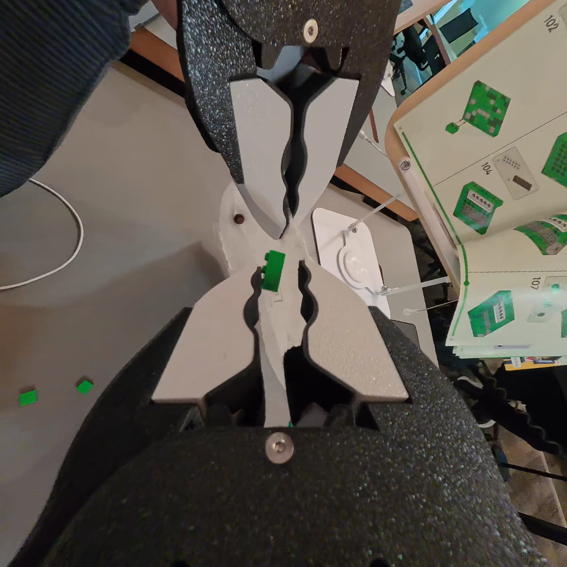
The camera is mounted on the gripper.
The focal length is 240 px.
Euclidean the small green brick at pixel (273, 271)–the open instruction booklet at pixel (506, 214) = 30.4 cm
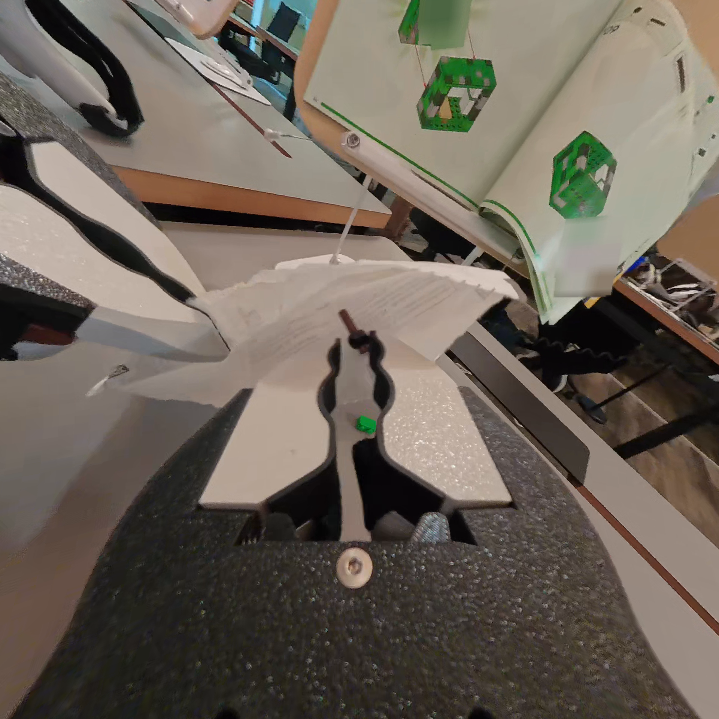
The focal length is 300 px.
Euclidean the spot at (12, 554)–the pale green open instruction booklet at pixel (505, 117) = 43.2 cm
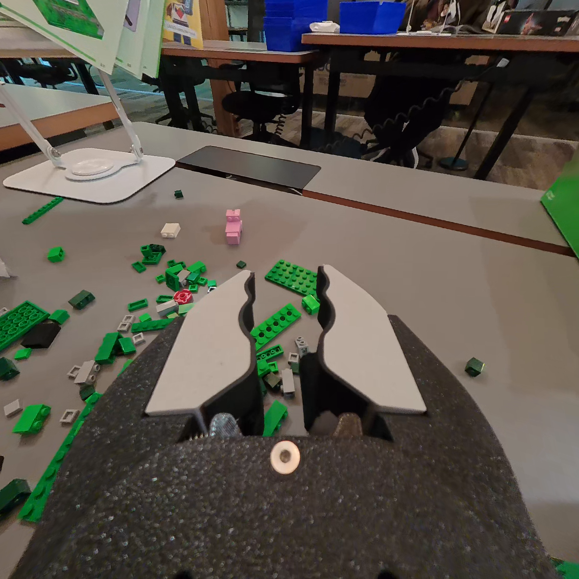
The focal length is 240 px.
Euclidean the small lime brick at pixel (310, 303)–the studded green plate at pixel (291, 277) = 4.3 cm
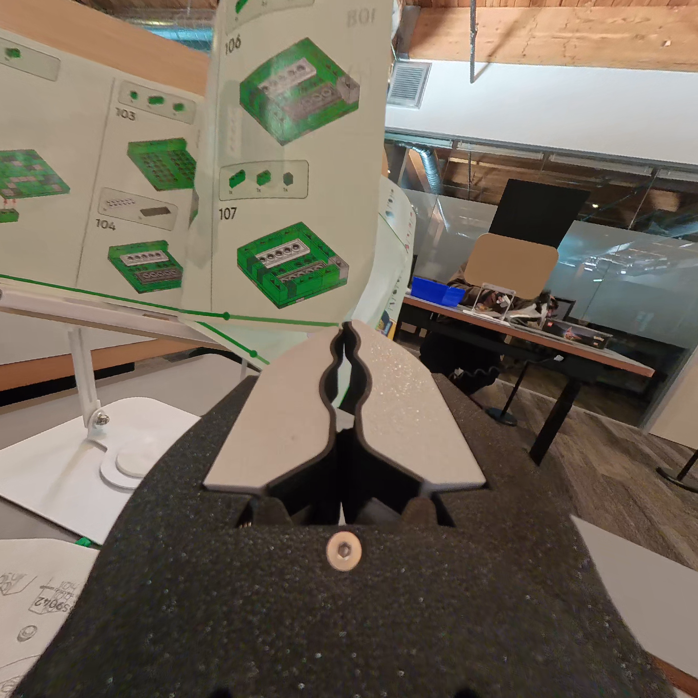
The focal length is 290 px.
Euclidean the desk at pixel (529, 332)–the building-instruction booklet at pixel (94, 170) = 155.9 cm
